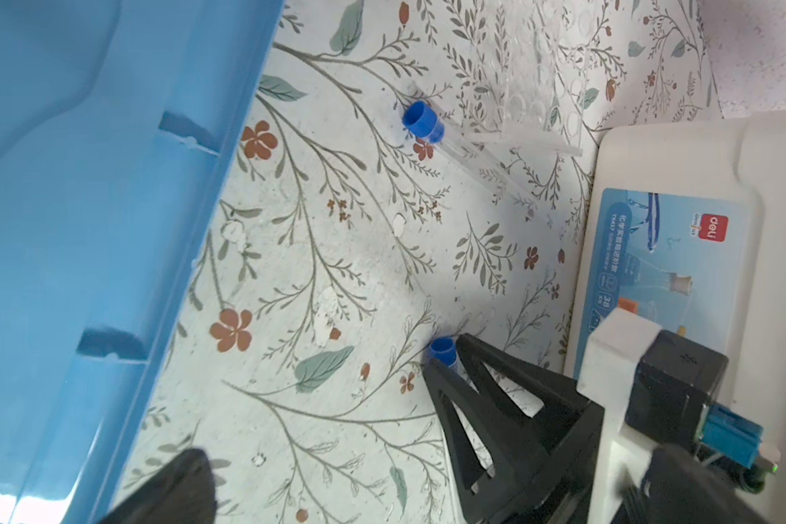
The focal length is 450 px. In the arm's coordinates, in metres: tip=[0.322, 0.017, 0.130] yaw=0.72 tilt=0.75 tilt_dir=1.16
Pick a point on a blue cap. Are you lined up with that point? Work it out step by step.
Blue cap: pixel (422, 122)
Where the gripper would land if it went straight down: (233, 301)
Gap right in the picture ≈ 0.092 m
Gap up in the picture ≈ 0.071 m
Picture right, in the arm's axes = (cos(yaw), sin(yaw)) = (cos(0.72), sin(0.72)) = (0.752, 0.659)
Picture up, in the arm's axes = (-sin(yaw), cos(yaw)) = (-0.659, 0.752)
Move = gap right × picture right + gap up × picture up = 0.092 × (0.752, 0.659) + 0.071 × (-0.659, 0.752) = (0.022, 0.114) m
Target = tip + move = (0.322, 0.017) + (0.022, 0.114) = (0.344, 0.131) m
Distance to move = √(0.022² + 0.114²) = 0.116 m
Lined up (within 0.02 m)? 0.116 ≥ 0.02, so no
